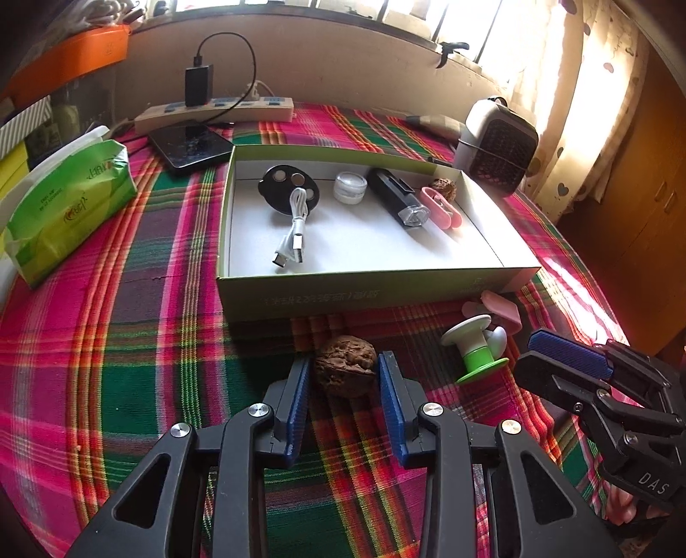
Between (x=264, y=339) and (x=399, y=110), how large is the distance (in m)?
0.609

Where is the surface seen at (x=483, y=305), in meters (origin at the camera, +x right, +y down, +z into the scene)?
(0.091, 0.008, 0.153)

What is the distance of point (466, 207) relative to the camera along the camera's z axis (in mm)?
260

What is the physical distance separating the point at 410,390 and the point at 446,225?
178mm

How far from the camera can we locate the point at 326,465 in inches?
3.99

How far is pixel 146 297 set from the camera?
127mm

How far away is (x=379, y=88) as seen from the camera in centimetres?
45.2

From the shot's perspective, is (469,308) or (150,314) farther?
(469,308)

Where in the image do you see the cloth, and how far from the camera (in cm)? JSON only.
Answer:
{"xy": [129, 343], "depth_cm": 10.8}

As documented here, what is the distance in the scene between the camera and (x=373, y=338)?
0.482 ft

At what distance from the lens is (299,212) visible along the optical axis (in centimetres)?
17.2

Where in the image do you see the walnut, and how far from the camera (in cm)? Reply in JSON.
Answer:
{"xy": [347, 371], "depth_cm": 11.0}

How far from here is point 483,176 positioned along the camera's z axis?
30.1 cm

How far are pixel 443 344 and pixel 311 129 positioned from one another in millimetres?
335

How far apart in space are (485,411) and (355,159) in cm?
22.7

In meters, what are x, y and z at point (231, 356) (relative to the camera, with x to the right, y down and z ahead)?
(-0.056, 0.032, 0.122)

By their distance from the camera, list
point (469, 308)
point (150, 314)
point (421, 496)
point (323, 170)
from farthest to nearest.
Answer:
point (323, 170) > point (469, 308) > point (150, 314) > point (421, 496)

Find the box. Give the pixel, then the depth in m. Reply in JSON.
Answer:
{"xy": [368, 292], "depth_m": 0.138}

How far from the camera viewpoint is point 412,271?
0.436ft

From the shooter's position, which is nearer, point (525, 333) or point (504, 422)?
point (504, 422)
